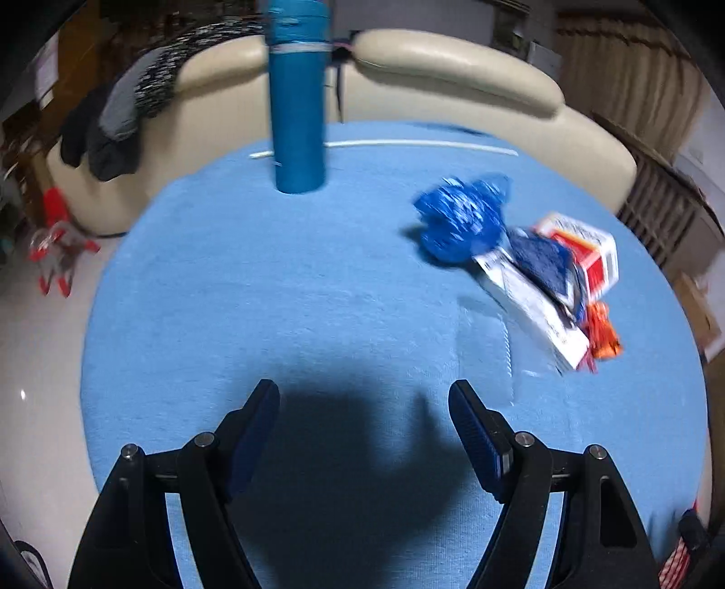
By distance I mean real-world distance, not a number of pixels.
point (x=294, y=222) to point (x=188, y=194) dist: 17.9cm
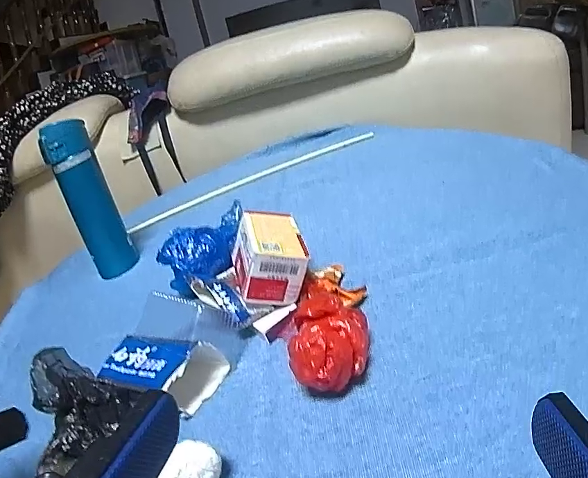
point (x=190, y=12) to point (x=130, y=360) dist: 485.5cm
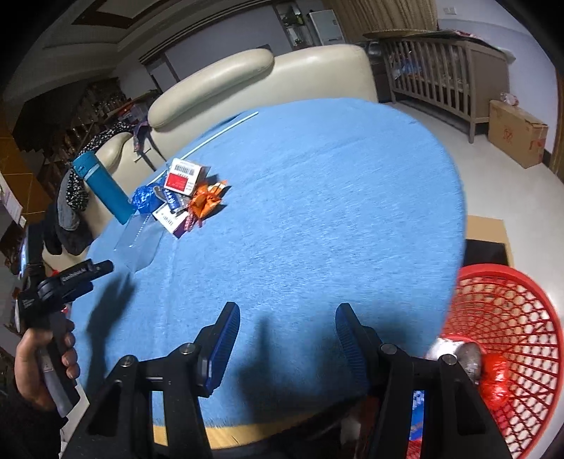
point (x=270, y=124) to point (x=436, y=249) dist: 49.2cm
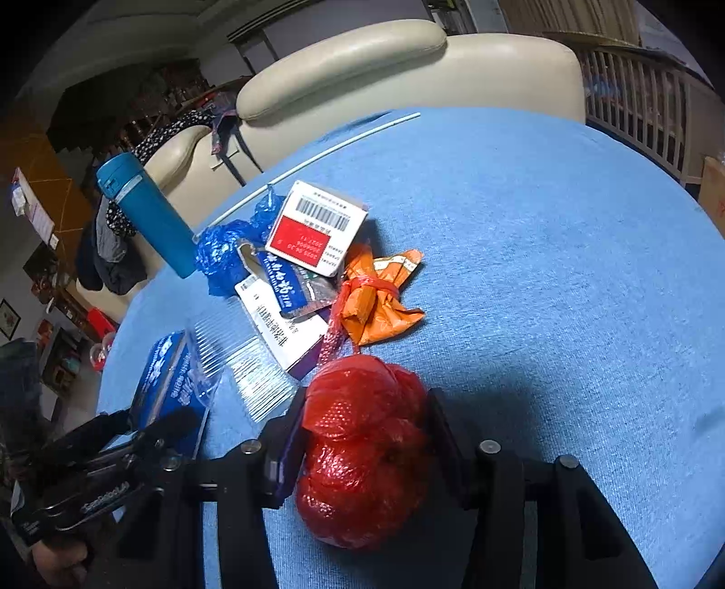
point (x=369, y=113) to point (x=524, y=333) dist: 61.6cm
